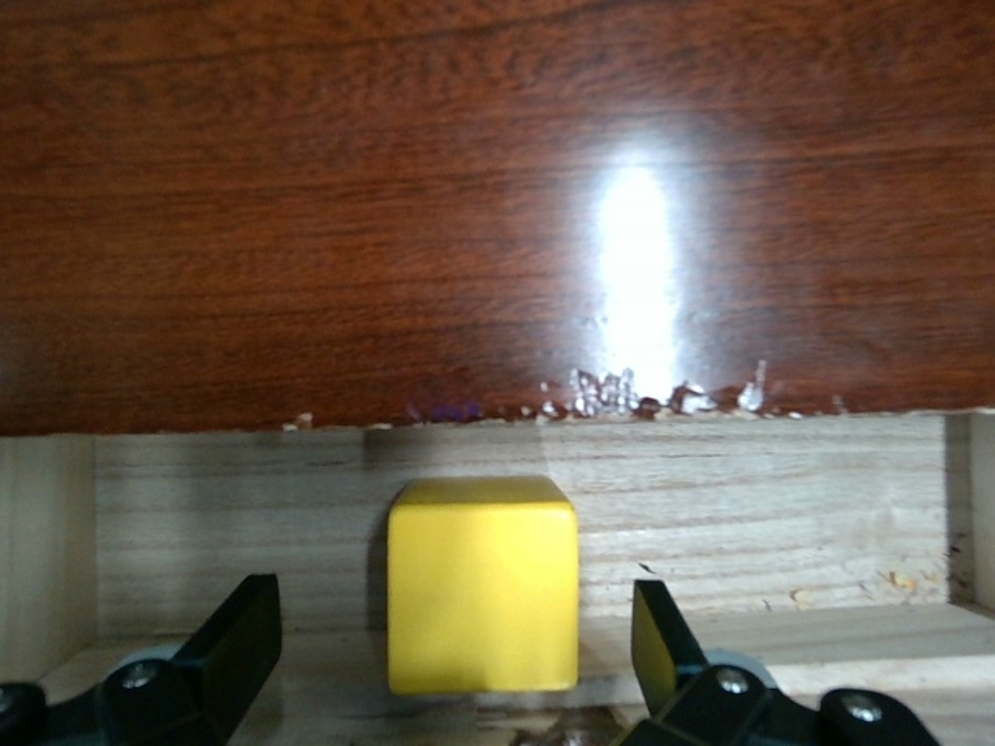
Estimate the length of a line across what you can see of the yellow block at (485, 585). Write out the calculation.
Actual span ≈ 5.0 cm
Edge pixels: (389, 585), (577, 585)
Span in pixels = 577 − 389 = 188 px
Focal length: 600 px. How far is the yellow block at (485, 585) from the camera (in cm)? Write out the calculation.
Depth = focal length × actual span / span in pixels = 600 × 5.0 / 188 = 16.0 cm
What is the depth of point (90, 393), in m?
0.121
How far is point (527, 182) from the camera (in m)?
0.126
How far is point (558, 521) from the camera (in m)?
0.161
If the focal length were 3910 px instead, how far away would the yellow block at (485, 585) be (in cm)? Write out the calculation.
Depth = focal length × actual span / span in pixels = 3910 × 5.0 / 188 = 104.0 cm
